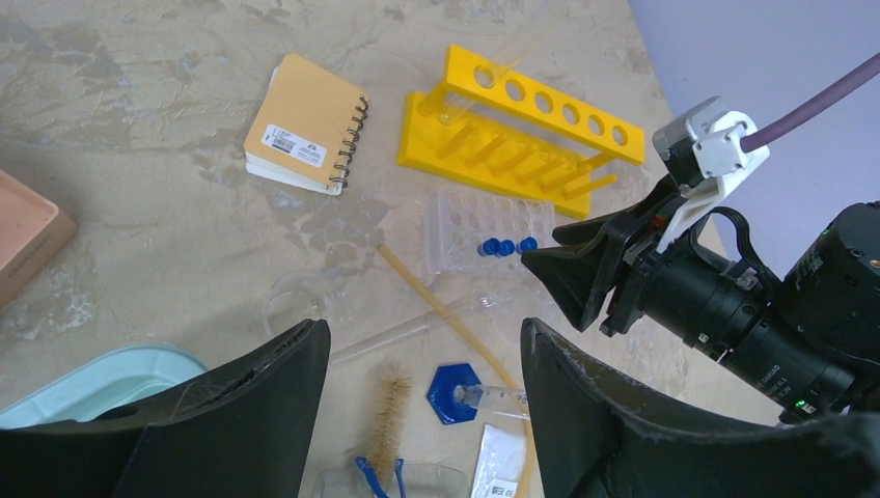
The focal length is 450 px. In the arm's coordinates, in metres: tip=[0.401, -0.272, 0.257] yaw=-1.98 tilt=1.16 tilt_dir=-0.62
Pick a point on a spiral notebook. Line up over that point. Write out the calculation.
Spiral notebook: pixel (301, 142)
Where the gripper would land: (300, 359)
Error right in the picture ~ -0.020 m
Error up in the picture ~ 0.177 m
Picture right, in the arm's axes = (cos(yaw), sin(yaw)) = (cos(-1.98), sin(-1.98)) = (-0.398, -0.917)
Picture up, in the arm's axes = (-sin(yaw), cos(yaw)) = (0.917, -0.398)
Move = error right * picture right + error up * picture up = -0.020 * (-0.398, -0.917) + 0.177 * (0.917, -0.398) = (0.170, -0.052) m
Target = tip + move = (0.401, -0.272) + (0.170, -0.052) = (0.571, -0.324) m
Length of the move = sqrt(0.170**2 + (-0.052)**2) = 0.178 m
Lined up already (within 0.02 m)? 0.178 >= 0.02, so no
